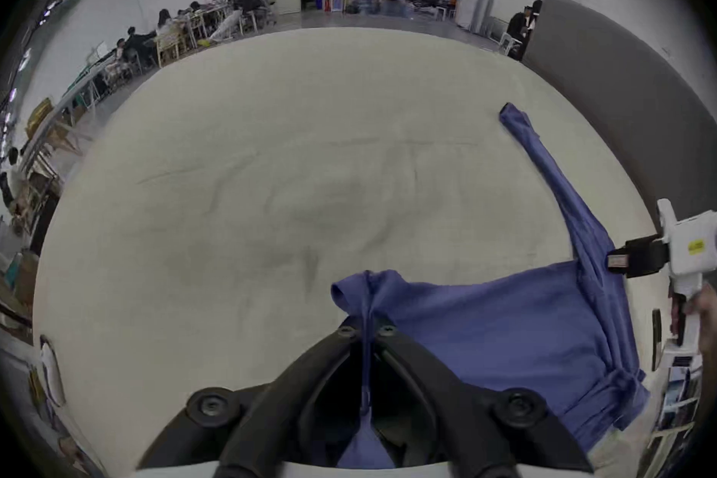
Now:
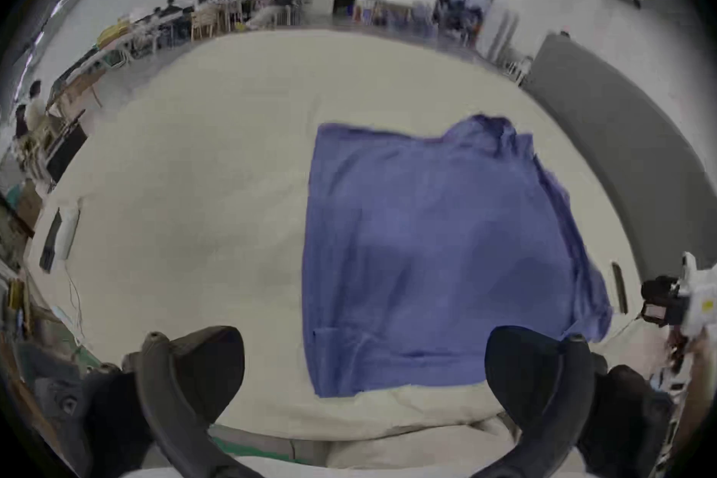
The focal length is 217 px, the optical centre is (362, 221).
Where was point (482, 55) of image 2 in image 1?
[464, 27]
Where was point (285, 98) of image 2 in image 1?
[179, 186]
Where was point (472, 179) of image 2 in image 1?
[500, 312]
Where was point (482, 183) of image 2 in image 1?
[516, 313]
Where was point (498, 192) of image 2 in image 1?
[540, 317]
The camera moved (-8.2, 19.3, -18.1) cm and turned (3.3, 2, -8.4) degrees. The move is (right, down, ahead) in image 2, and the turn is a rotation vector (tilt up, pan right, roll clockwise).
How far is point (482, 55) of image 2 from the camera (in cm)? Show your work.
In image 1: (464, 27)
Lens distortion: too large to triangulate
Depth: about 437.9 cm
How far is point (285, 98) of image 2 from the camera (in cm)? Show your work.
In image 1: (179, 186)
Lens distortion: too large to triangulate
Depth: about 40.0 cm
